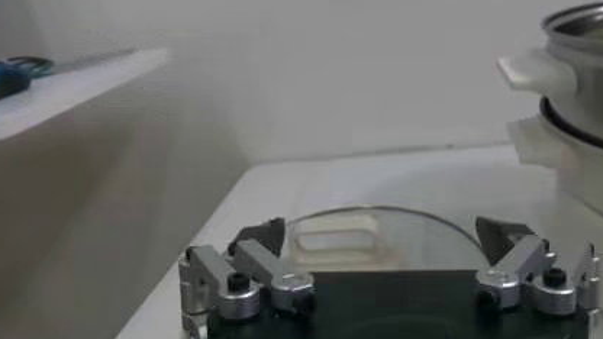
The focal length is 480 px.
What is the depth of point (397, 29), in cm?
69.1
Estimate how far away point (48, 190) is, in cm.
83.1
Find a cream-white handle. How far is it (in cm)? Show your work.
Position in the image: (534, 71)
Edge pixels: (503, 73), (574, 73)
Size in the image = 574 - 503 = 71 px
Actual size: about 5.1 cm
Depth = focal length * actual size / size in the image = 480 * 5.1 / 71 = 34.5 cm
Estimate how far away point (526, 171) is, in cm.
63.0
